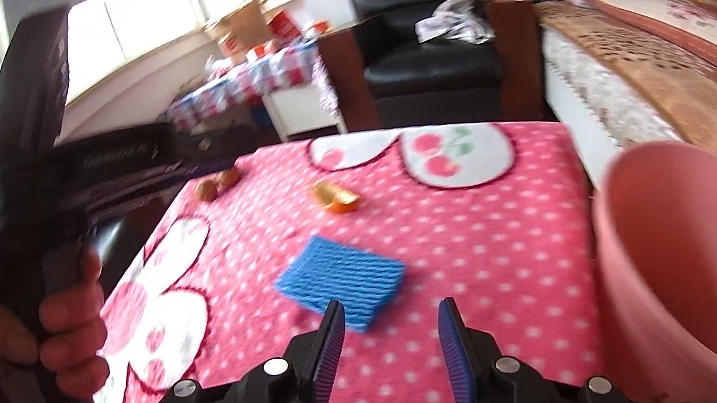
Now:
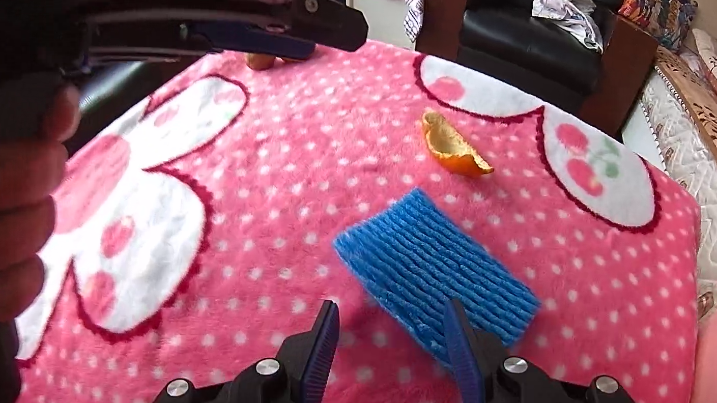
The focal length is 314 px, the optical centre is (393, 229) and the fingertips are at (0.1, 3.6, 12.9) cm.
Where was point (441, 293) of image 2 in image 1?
[337, 284]
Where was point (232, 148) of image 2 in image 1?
[210, 259]
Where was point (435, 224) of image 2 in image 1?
[328, 250]
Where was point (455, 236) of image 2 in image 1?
[342, 251]
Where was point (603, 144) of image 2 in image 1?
[454, 133]
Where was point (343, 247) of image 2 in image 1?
[279, 283]
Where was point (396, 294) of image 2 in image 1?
[310, 296]
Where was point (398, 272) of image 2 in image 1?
[309, 284]
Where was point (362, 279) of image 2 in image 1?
[293, 297]
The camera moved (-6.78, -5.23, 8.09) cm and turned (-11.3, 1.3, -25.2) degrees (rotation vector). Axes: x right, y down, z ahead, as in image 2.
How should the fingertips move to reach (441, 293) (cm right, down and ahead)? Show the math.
Same point in image 1: (337, 284)
Lens distortion: small
Without the rotation = (337, 284) rotated by (11.3, -1.3, 25.2) degrees = (326, 193)
Disparity in x = 326 − 441 = -115 px
Pixels from centre = 326 − 393 = -67 px
Depth = (focal length × move right − pixels from centre × move ahead) ÷ disparity = (314 × (-6.78) − (-67) × 8.09) ÷ (-115) = (-2128.92 − (-542.03)) ÷ (-115) = -1586.89 ÷ (-115) = 13.8 cm
Right of the camera = (x − centre x) × depth ÷ focal length = (441 − 393) × 13.8 ÷ 314 = 2.1 cm
Down from the camera = (y − centre y) × depth ÷ focal length = (293 − 229) × 13.8 ÷ 314 = 2.8 cm
Offset = (right, down, depth) − fingertips = (2.1, 2.8, 13.8) − (0.1, 3.6, 12.9) = (2.0, -0.8, 0.9) cm
If I closed now, would that point be between the fingertips? maybe
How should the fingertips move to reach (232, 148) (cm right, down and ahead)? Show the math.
Same point in image 1: (210, 259)
Lens distortion: noticeable, but triangulation still works here
Without the rotation = (210, 259) rotated by (11.3, -1.3, 25.2) degrees = (214, 113)
Disparity in y = 113 − 148 = -35 px
Pixels from centre = 113 − 229 = -116 px
Depth = (focal length × move down − pixels from centre × move ahead) ÷ disparity = (314 × (-5.23) − (-116) × 8.09) ÷ (-35) = (-1642.22 − (-938.44)) ÷ (-35) = -703.78 ÷ (-35) = 20.1 cm
Right of the camera ≈ -11.6 cm
Down from the camera ≈ -5.9 cm
Offset = (right, down, depth) − fingertips = (-11.6, -5.9, 20.1) − (0.1, 3.6, 12.9) = (-11.7, -9.5, 7.2) cm
If I closed now, would that point be between the fingertips? no
